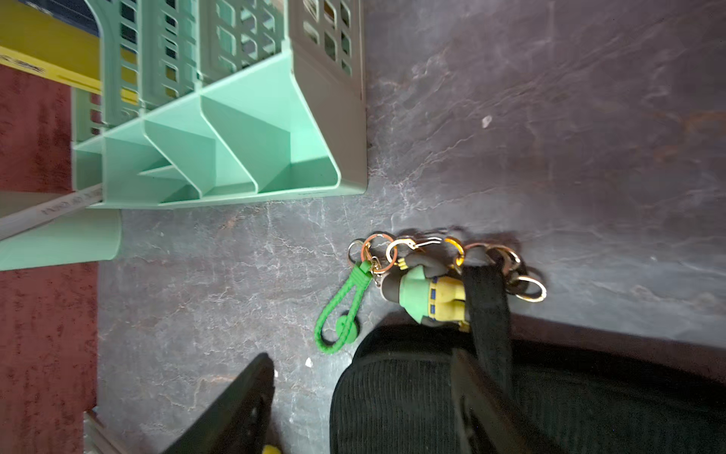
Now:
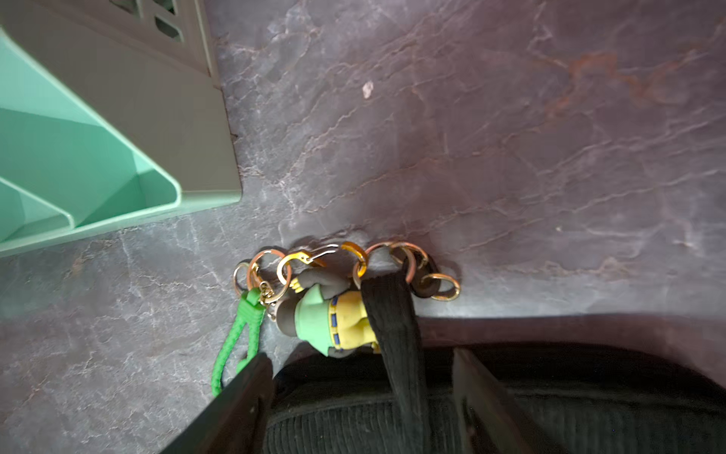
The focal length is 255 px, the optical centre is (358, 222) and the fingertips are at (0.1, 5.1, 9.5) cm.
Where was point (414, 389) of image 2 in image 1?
[502, 356]
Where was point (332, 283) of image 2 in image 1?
[434, 266]
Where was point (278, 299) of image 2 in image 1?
[384, 272]
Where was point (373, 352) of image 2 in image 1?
[458, 329]
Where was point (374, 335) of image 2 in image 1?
[465, 312]
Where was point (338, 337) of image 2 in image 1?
[434, 308]
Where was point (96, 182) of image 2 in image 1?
[271, 165]
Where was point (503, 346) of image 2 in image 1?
[582, 351]
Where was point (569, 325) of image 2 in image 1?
[654, 347]
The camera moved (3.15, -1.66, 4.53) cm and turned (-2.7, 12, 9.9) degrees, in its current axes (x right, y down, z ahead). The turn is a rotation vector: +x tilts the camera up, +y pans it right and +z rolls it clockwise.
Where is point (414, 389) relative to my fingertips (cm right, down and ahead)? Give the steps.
In image 1: (502, 356)
Lens distortion: small
Corrected for the turn = (502, 356) rotated by (2.7, -12, -9.9) degrees = (453, 310)
Disparity in y = 310 - 389 = -79 px
Pixels from centre = 310 - 222 = 88 px
Depth = (focal length * move down - pixels from centre * move ahead) / disparity = (255 * (-1.66) - 88 * 4.53) / (-79) = (-423.3 - 398.64) / (-79) = -821.94 / (-79) = 10.4 cm
Right of the camera: about 2.3 cm
Down from the camera: about 6.4 cm
Offset = (right, down, depth) - fingertips = (2.3, 6.4, 10.4) - (0.1, 5.1, 9.5) = (2.2, 1.3, 0.9) cm
Between the fingers? maybe
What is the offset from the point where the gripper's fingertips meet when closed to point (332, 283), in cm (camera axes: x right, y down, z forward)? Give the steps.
In image 1: (434, 266)
Lens distortion: small
Corrected for the turn = (434, 266) rotated by (2.7, -12, -9.9) degrees = (384, 244)
Disparity in x = 384 - 332 = 52 px
Pixels from centre = 384 - 358 = 26 px
Depth = (focal length * move right - pixels from centre * move ahead) / disparity = (255 * 3.15 - 26 * 4.53) / 52 = (803.25 - 117.78) / 52 = 685.47 / 52 = 13.2 cm
Right of the camera: about -1.4 cm
Down from the camera: about 3.0 cm
Offset = (right, down, depth) - fingertips = (-1.4, 3.0, 13.2) - (0.1, 5.1, 9.5) = (-1.5, -2.1, 3.7) cm
Between the fingers? no
